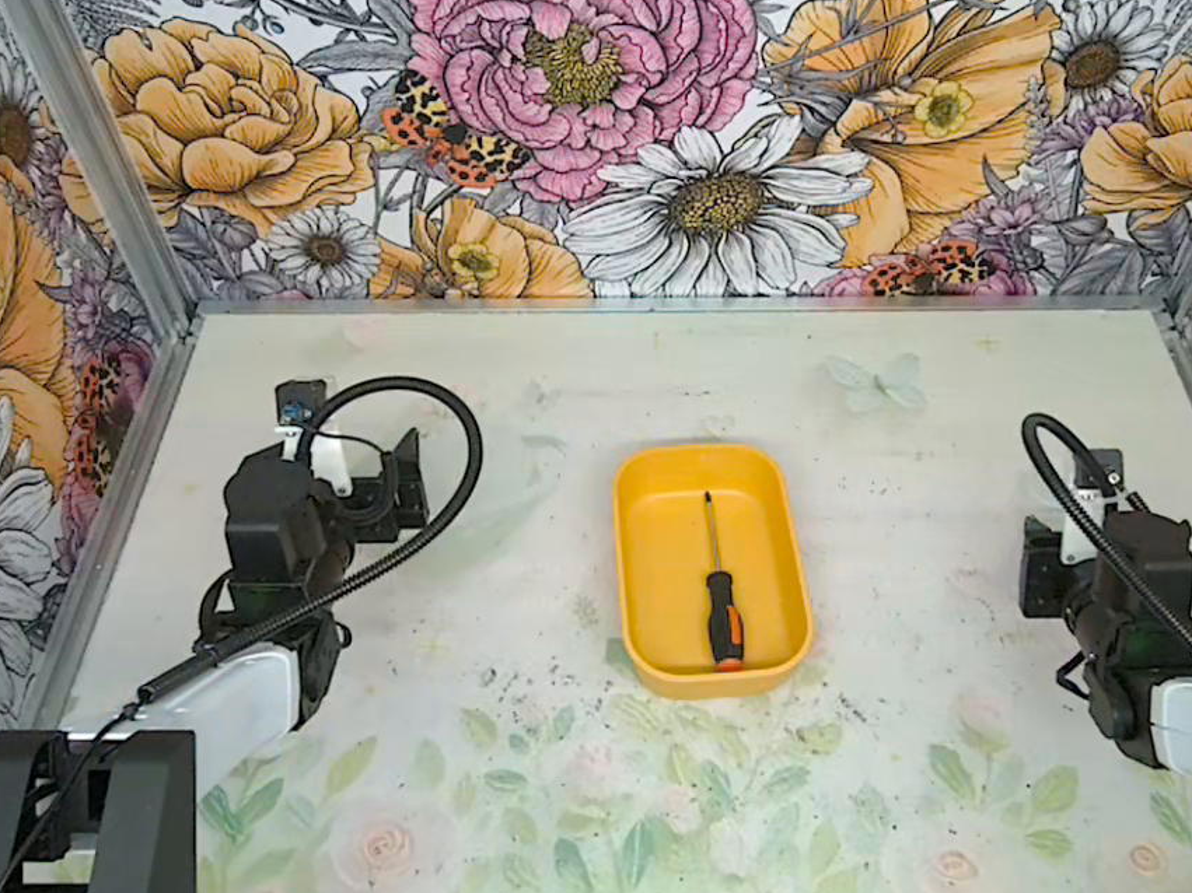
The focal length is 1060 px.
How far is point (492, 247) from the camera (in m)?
1.22
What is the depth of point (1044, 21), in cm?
101.3
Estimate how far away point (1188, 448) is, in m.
1.14
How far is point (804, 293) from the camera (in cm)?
128.3
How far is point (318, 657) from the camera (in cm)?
69.3
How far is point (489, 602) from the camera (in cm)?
99.9
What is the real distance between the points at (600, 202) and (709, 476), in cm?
32.8
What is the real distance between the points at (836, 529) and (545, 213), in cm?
46.7
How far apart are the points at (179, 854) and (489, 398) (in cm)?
70.7
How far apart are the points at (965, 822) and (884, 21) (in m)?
0.72
